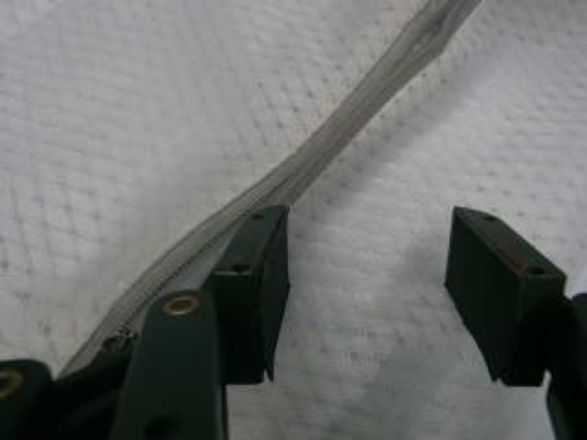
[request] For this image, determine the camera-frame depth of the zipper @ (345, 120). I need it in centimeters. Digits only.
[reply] 13.4
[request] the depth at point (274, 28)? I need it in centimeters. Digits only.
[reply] 15.3
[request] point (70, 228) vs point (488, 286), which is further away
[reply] point (70, 228)
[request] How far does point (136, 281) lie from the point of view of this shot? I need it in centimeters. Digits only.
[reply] 9.9
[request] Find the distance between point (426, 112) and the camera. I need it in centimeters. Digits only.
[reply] 13.7
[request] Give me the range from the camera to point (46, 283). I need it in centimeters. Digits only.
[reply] 11.7
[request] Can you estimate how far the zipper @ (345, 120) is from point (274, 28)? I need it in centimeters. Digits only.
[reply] 5.1
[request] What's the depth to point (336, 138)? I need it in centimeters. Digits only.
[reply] 13.2
